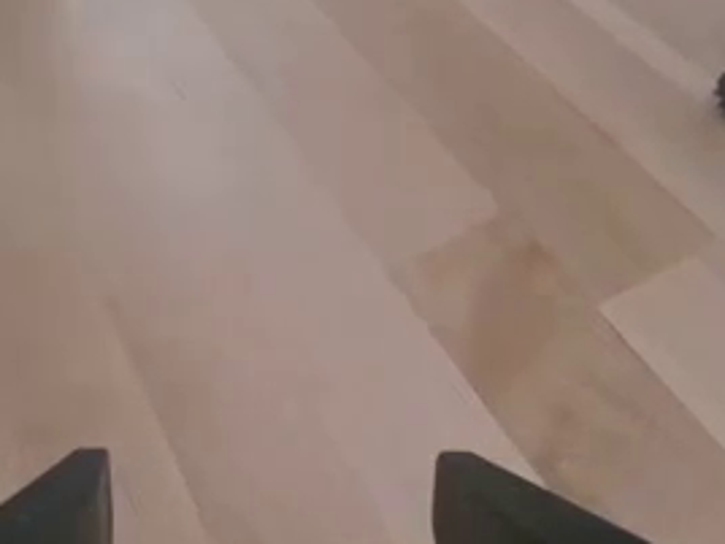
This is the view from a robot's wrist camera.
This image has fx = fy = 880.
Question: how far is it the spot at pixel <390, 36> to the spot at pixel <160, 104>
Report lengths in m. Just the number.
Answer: 0.103

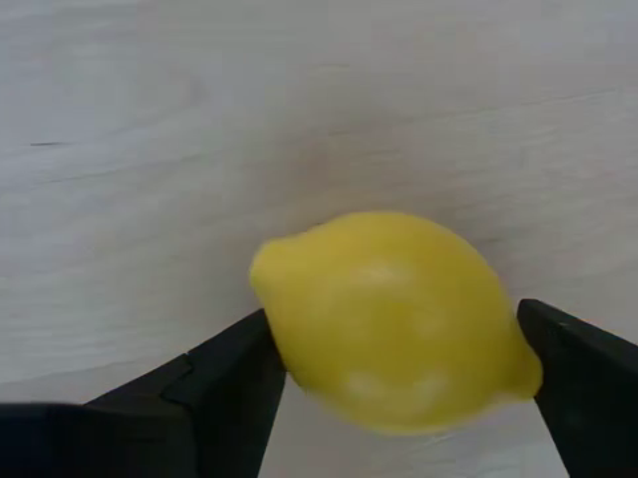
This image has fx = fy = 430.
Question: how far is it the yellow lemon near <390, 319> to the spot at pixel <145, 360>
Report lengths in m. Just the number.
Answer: 0.072

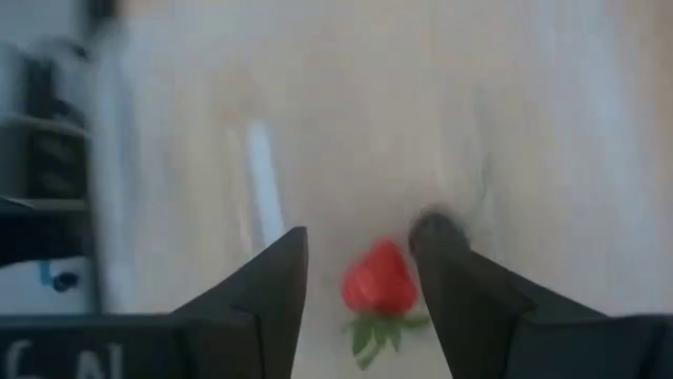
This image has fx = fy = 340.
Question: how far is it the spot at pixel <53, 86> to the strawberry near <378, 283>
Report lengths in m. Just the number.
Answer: 0.225

